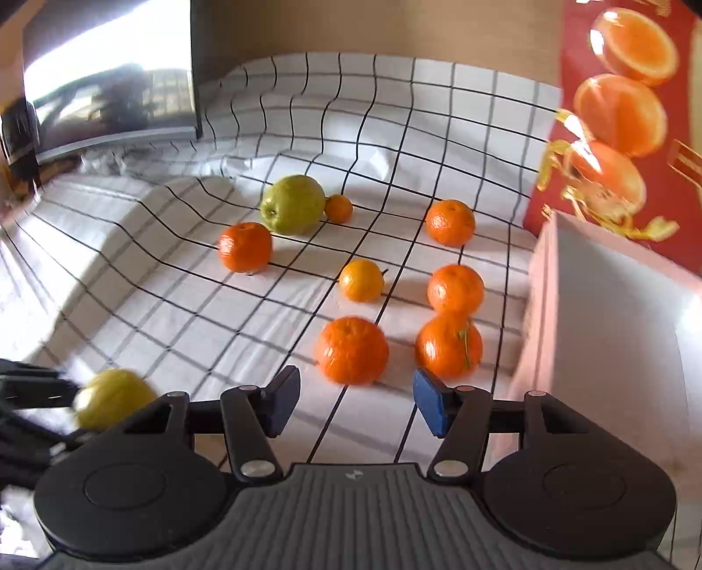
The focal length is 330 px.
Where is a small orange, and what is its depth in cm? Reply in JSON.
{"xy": [338, 208], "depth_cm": 32.1}
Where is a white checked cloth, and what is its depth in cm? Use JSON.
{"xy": [197, 307], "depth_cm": 25.7}
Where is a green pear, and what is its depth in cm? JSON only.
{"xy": [293, 204], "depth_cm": 28.2}
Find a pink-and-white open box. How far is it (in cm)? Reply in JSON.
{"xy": [614, 316], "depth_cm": 23.3}
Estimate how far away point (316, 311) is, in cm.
25.2
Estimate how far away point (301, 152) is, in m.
0.360
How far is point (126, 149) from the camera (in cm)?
44.5
